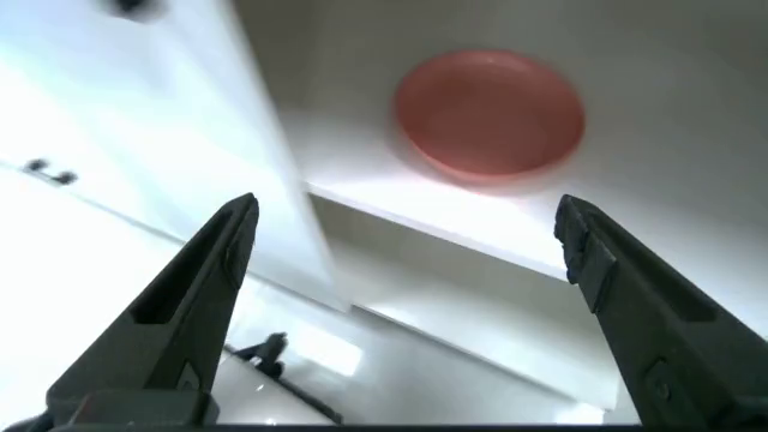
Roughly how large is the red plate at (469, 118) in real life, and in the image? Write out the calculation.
Real span ≈ 16.2 cm
Opposite edges: (394, 118), (585, 118)
Apparent span = 585 − 394 = 191 px
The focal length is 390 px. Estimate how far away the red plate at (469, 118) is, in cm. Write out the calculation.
Distance from the camera = focal length × real span / apparent span = 390 × 16.2 / 191 = 33.1 cm
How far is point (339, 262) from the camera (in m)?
0.620
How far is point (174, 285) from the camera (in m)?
0.086
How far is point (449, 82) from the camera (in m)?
0.369
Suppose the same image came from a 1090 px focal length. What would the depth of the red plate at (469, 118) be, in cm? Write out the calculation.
Distance from the camera = focal length × real span / apparent span = 1090 × 16.2 / 191 = 92.5 cm
